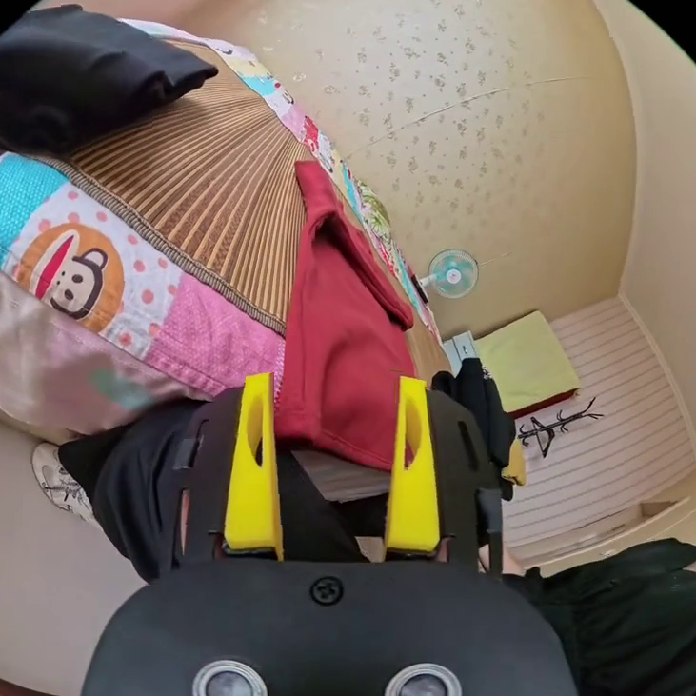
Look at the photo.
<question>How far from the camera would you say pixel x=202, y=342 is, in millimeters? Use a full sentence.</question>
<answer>The distance from the camera to pixel x=202, y=342 is 199 mm.</answer>
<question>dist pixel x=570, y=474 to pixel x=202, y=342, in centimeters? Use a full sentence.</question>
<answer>Pixel x=202, y=342 lies at a distance from pixel x=570, y=474 of about 338.1 cm.</answer>
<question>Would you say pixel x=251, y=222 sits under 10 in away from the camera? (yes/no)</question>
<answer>no</answer>
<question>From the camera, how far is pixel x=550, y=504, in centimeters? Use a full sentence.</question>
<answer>Pixel x=550, y=504 is at a depth of 205.8 cm.</answer>
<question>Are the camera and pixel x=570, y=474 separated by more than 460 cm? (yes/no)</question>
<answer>no</answer>
